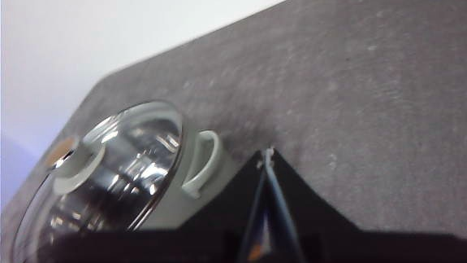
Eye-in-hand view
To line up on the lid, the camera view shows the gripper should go down.
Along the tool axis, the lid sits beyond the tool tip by 311 millimeters.
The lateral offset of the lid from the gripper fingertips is 214 millimeters to the left.
